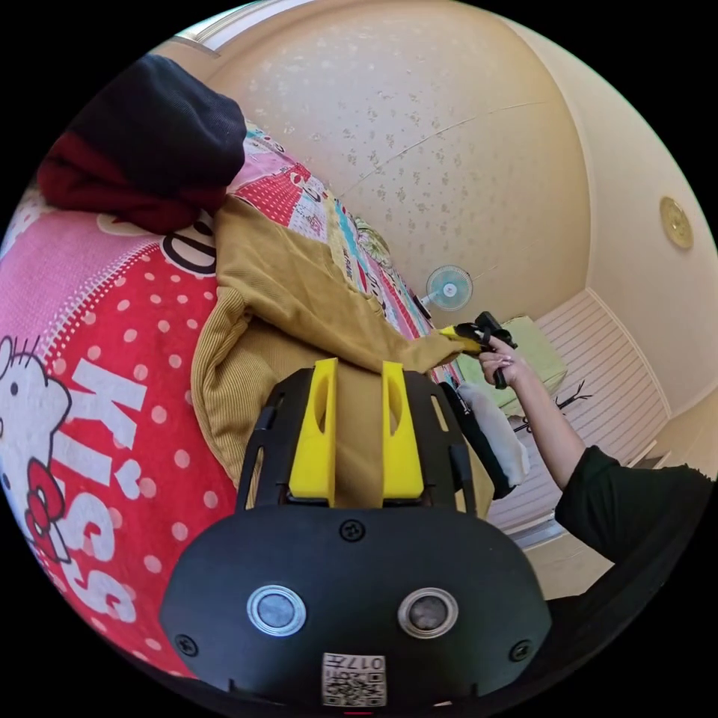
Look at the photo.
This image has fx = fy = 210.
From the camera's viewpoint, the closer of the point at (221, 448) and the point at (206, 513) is the point at (206, 513).
